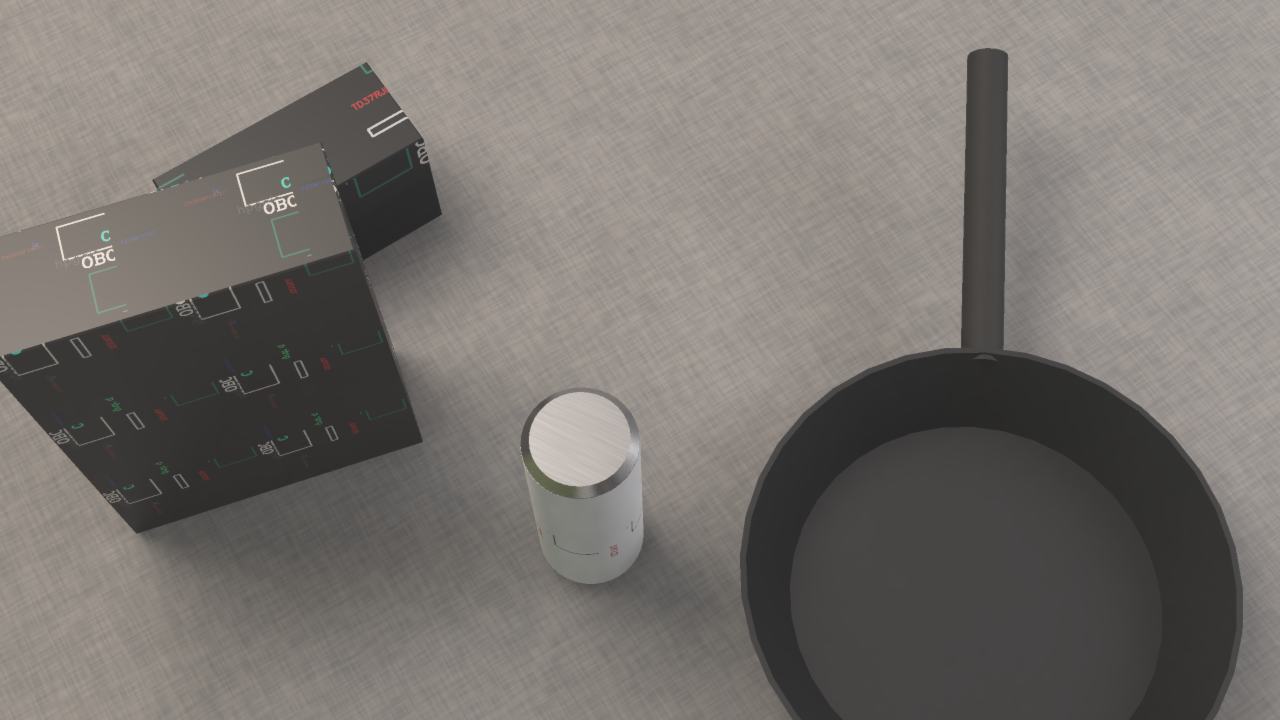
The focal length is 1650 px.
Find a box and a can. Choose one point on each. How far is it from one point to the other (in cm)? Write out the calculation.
Box: pixel (204, 340), depth ≈ 70.4 cm
Can: pixel (585, 483), depth ≈ 71.8 cm
Gap in the image plane ≈ 17.4 cm
Depth gap = 71.8 - 70.4 = 1.4 cm
Straight-line distance = √(gap in the image plane² + depth gap²) = √(17.4² + 1.4²) = 17.5 cm
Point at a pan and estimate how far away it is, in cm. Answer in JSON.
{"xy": [988, 526], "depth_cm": 84.4}
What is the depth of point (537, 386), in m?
0.885
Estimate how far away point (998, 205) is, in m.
0.862
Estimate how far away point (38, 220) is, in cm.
93.3
